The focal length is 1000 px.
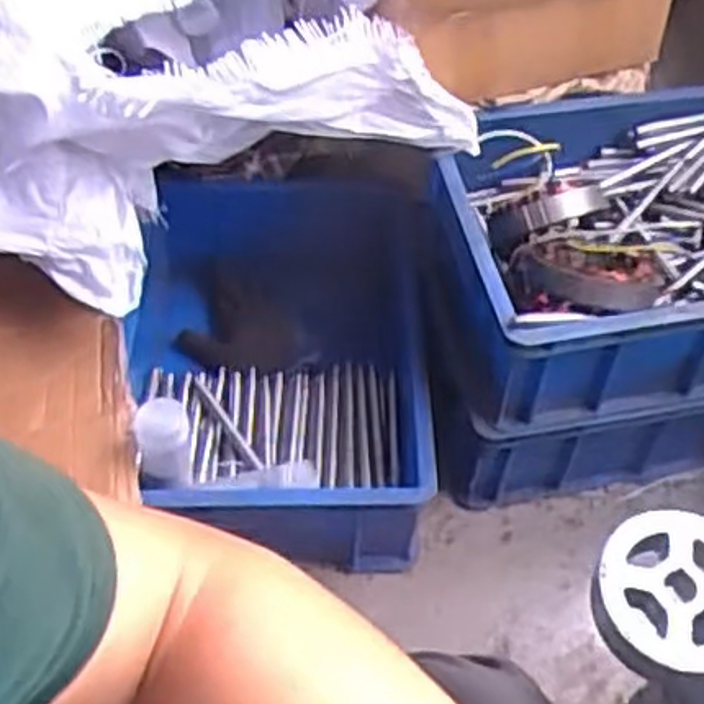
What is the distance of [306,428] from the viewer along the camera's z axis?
41.72 inches

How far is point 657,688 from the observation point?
0.59 meters

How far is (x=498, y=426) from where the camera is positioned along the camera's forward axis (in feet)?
3.08

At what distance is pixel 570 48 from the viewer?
1003mm

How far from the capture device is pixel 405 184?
1136 millimetres

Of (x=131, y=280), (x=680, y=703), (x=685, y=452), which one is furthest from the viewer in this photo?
(x=685, y=452)

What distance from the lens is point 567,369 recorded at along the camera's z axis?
87.9 cm

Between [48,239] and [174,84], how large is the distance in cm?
19.8

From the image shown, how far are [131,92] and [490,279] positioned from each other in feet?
1.12

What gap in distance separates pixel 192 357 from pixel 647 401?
0.49 metres

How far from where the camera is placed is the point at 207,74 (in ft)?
2.61

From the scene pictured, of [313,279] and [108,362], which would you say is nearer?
[108,362]

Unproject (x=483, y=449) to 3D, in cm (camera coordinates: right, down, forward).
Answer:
(12.6, 9.0, 96.1)

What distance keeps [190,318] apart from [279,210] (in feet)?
0.54

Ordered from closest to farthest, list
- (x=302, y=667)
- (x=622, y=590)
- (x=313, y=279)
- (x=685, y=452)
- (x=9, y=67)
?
(x=302, y=667), (x=622, y=590), (x=9, y=67), (x=685, y=452), (x=313, y=279)

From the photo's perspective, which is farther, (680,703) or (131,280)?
(131,280)

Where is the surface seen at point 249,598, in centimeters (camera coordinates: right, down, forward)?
(-3.9, 9.5, 41.0)

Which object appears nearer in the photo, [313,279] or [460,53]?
[460,53]

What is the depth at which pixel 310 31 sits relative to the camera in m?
0.81

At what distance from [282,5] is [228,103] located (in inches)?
10.00

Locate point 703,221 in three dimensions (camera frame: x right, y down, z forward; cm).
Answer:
(36.6, -13.5, 101.5)

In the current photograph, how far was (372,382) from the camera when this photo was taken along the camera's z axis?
1072 mm

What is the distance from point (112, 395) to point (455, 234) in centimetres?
34.7
